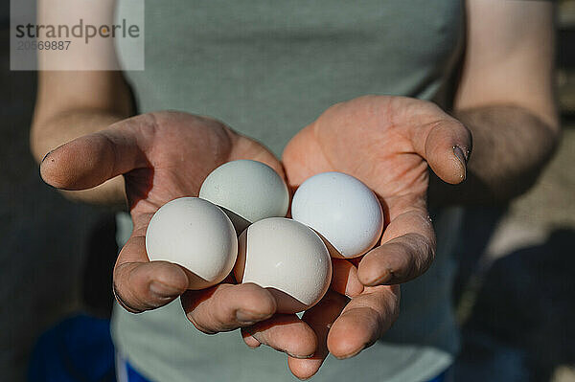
The estimated width of the white egg at pixel (285, 262) is 5 cm.
The white egg at pixel (285, 262) lies at roughly 41 cm from the camera.
